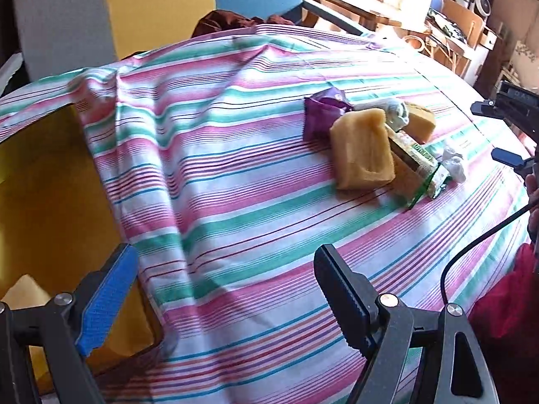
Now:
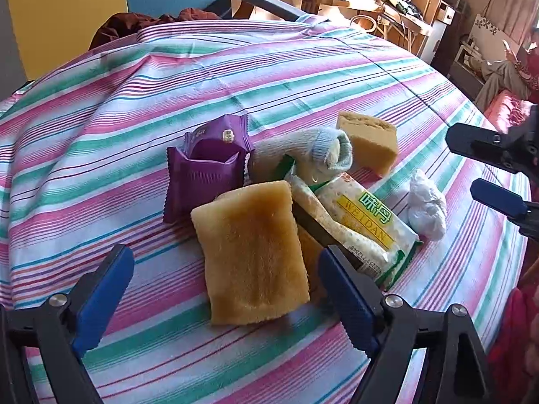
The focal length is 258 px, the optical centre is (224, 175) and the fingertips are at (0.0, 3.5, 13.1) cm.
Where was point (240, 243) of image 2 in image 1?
[361, 136]
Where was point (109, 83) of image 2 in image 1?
[238, 58]
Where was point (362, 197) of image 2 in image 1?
[414, 145]
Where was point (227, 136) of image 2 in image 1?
[338, 97]
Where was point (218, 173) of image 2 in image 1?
[337, 114]
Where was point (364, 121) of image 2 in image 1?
[414, 106]
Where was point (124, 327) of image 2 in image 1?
[283, 194]
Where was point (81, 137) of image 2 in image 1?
[232, 87]
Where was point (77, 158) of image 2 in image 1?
[230, 99]
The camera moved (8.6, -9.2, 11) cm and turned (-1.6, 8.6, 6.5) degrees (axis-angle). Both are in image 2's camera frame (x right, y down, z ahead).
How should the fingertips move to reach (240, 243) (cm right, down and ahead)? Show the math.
In image 1: (361, 136)
Lens distortion: too large to triangulate
Depth by eye ~ 12.8 cm
Right of the camera = (x - centre x) * depth / focal length = (240 - 224) * 12.8 / 258 = 0.8 cm
Down from the camera = (y - centre y) * depth / focal length = (243 - 175) * 12.8 / 258 = 3.4 cm
Offset = (right, down, depth) - fingertips = (0.8, 3.4, 12.8) - (0.0, 3.5, 13.1) = (0.8, -0.1, -0.3) cm
Between the fingers? yes
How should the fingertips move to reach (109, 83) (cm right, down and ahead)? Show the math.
In image 1: (238, 58)
Lens distortion: too large to triangulate
Depth by eye ~ 28.6 cm
Right of the camera ~ -14.5 cm
Down from the camera ~ -11.6 cm
Offset = (right, down, depth) - fingertips = (-14.5, -11.6, 28.6) - (0.0, 3.5, 13.1) = (-14.5, -15.1, 15.5) cm
Between the fingers? no
